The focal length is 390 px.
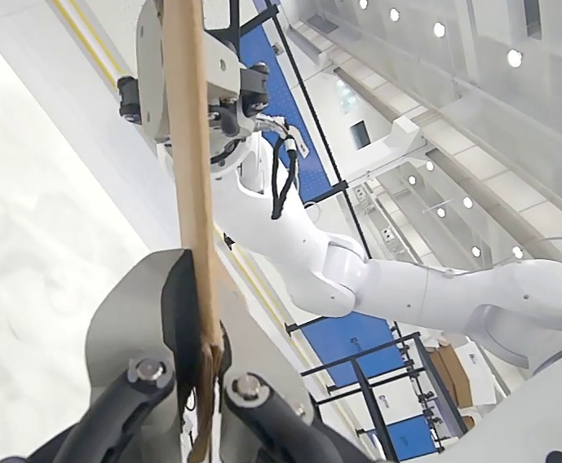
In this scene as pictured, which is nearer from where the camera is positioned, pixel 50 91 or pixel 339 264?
pixel 339 264

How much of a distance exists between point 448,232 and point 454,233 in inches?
3.12

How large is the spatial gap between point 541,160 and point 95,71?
4.727 metres

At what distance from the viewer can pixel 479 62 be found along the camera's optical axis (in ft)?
17.062

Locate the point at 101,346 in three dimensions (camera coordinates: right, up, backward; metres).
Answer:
(-0.045, -0.029, -0.090)

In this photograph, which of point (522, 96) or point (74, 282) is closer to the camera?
point (74, 282)

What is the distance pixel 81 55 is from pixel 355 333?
3.211 m

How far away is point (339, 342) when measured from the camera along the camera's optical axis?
3882 millimetres

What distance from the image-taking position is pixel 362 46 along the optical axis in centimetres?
666.0

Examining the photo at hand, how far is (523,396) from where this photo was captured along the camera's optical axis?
446 mm

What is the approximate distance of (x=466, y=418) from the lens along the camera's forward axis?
1909 mm

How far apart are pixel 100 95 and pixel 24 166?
228.3cm

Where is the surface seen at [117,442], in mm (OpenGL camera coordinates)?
(-31, -40, -66)

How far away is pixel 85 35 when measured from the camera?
98.70 inches

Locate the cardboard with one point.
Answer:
(191, 116)

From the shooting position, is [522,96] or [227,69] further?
[522,96]

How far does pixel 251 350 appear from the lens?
10.1 centimetres

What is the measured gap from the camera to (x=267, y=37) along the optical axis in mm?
2749
